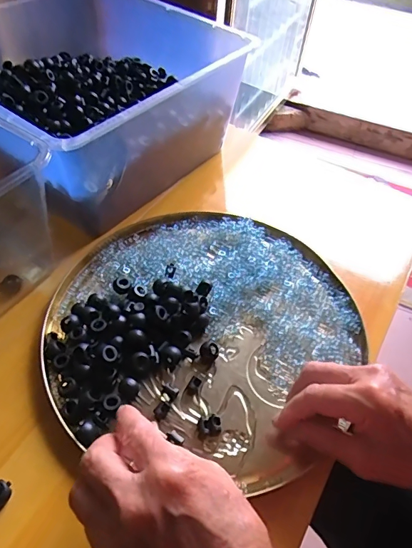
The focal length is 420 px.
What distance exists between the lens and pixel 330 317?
0.413 metres

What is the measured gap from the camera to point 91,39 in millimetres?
669

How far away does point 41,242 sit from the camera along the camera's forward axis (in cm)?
44.0

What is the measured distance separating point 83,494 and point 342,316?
0.923 ft

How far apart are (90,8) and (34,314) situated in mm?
489

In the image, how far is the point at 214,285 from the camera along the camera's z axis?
1.370ft

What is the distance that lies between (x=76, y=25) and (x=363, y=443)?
2.240 feet

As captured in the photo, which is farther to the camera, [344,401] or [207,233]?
[207,233]

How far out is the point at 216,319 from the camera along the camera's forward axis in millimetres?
403

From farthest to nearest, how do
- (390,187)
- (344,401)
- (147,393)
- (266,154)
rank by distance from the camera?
(266,154), (390,187), (147,393), (344,401)

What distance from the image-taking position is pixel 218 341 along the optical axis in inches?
15.54

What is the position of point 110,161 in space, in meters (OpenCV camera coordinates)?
(-0.100, -0.118, 0.437)

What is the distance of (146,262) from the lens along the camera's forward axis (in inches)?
17.27

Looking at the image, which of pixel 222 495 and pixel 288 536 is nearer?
pixel 222 495

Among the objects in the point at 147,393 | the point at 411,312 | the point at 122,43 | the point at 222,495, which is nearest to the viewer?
the point at 222,495

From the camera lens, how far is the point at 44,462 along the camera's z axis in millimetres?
323

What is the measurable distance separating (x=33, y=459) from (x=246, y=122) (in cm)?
123.3

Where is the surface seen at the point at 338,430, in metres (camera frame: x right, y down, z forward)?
(0.098, 0.117, 0.310)

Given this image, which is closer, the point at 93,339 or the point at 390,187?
the point at 93,339

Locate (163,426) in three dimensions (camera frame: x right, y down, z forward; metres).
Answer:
(-0.035, 0.126, 0.344)

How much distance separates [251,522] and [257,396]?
141 millimetres

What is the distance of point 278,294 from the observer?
424mm

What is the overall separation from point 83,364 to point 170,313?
8.7 centimetres
